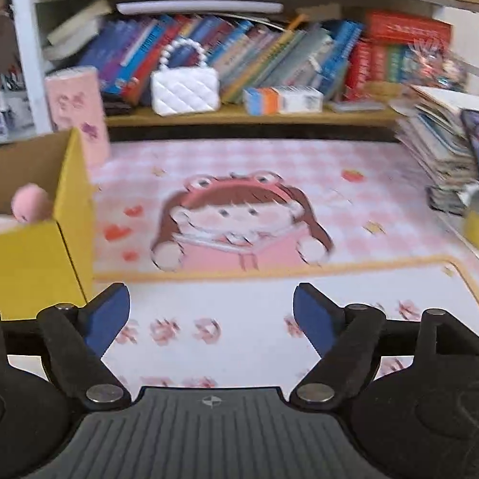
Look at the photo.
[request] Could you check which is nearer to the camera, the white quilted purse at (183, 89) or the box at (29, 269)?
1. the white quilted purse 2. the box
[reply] 2. the box
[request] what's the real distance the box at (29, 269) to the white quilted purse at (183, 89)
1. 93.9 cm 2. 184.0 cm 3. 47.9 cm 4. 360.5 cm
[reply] 3. 47.9 cm
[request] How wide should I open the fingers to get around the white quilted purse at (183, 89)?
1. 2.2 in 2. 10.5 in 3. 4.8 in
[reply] 3. 4.8 in
